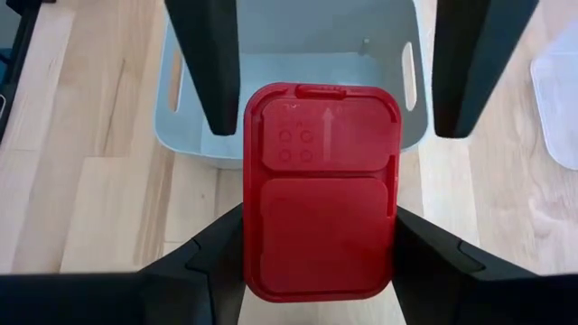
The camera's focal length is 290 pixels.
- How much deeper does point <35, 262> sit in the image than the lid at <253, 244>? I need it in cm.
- Taking the lid at <253, 244> as the reference, point <35, 262> is farther away by 18.1 cm.
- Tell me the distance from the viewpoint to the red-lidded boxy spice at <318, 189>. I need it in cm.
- Measured from the camera, the red-lidded boxy spice at <318, 189> is 8.3 cm away.
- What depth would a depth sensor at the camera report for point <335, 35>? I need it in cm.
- The camera's distance to point <335, 35> comes out to 27.8 cm.
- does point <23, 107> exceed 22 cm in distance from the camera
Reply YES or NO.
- YES
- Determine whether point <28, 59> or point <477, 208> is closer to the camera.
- Comparing point <28, 59> with point <477, 208>, the nearer to the camera is point <477, 208>.
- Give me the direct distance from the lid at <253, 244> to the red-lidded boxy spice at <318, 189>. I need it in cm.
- The direct distance between the lid at <253, 244> and the red-lidded boxy spice at <318, 189> works out to 2.4 cm.
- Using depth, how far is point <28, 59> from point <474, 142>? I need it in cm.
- The actual distance between point <28, 59> and point <474, 142> is close to 47.5 cm.
